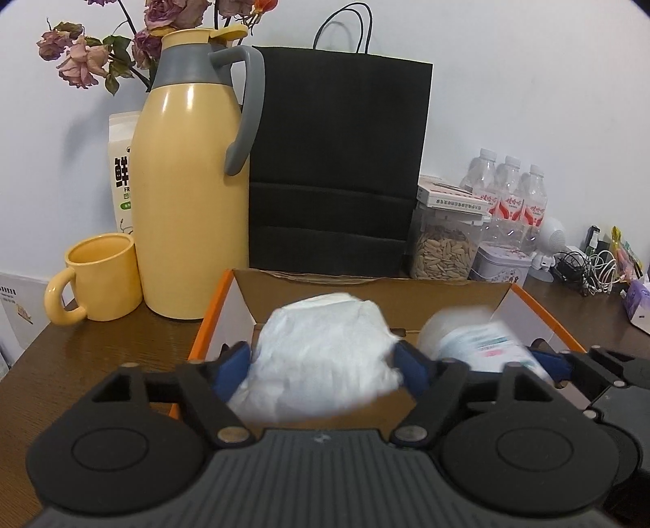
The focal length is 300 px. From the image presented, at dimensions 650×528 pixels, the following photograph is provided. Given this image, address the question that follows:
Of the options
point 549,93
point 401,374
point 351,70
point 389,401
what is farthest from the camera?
point 549,93

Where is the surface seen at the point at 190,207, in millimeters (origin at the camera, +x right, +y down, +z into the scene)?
(-126, -61, 265)

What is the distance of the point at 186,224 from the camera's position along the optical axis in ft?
0.888

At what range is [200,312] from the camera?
0.313 metres

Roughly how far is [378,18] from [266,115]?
27.8 centimetres

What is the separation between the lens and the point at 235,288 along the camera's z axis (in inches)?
10.98

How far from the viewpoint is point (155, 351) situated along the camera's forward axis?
0.858 feet

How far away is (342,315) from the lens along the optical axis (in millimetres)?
153

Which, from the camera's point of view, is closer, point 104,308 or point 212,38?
point 212,38

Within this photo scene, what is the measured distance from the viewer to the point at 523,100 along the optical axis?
1.407 feet

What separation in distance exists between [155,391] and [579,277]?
75.4cm

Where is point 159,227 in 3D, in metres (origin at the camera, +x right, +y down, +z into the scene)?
(-0.162, -0.044, 0.268)

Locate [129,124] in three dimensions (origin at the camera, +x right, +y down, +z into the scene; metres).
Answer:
(-0.258, -0.196, 0.308)

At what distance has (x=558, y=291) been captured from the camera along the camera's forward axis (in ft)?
1.587

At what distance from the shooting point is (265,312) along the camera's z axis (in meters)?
0.306

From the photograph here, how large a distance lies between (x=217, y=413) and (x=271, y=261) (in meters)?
0.385

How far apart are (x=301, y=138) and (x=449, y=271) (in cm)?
29.3

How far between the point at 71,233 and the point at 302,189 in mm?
573

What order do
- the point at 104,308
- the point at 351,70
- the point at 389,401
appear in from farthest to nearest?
the point at 351,70
the point at 104,308
the point at 389,401

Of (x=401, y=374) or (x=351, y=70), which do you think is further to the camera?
(x=351, y=70)

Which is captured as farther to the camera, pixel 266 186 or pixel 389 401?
pixel 266 186

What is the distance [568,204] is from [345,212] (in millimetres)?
554

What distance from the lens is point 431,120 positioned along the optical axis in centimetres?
46.0
